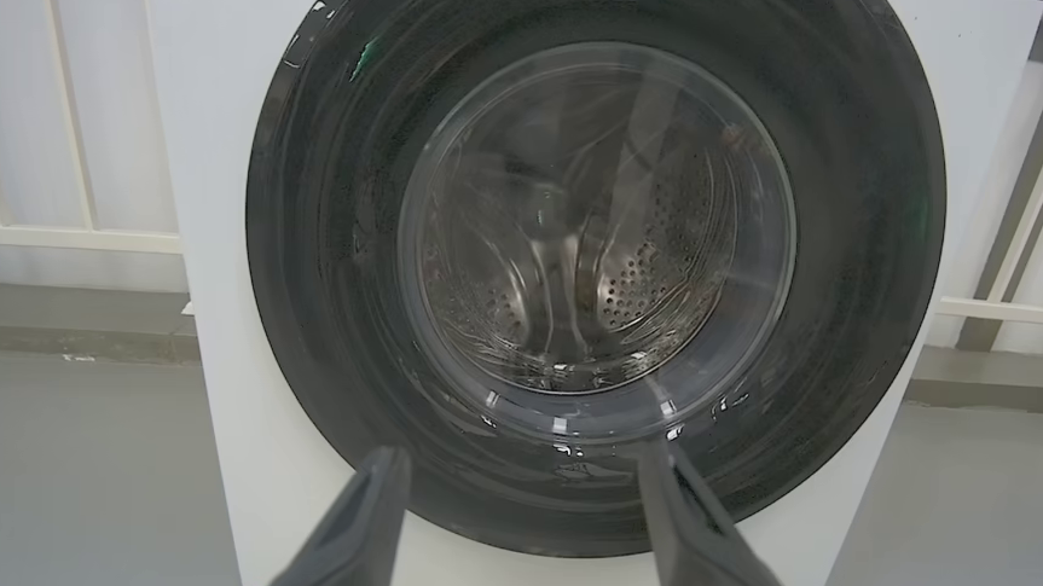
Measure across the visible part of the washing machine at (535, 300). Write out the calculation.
True span ≈ 50.5 cm
Edge pixels: (192, 300), (931, 300)
Span in the image = 931 − 192 = 739 px
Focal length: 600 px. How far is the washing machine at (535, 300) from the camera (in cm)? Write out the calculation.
Depth = focal length × true span ÷ span in the image = 600 × 50.5 ÷ 739 = 41.0 cm
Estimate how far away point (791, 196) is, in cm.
40.6
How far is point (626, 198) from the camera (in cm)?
44.2
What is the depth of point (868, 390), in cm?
43.7
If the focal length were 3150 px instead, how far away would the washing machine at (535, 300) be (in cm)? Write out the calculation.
Depth = focal length × true span ÷ span in the image = 3150 × 50.5 ÷ 739 = 215.3 cm
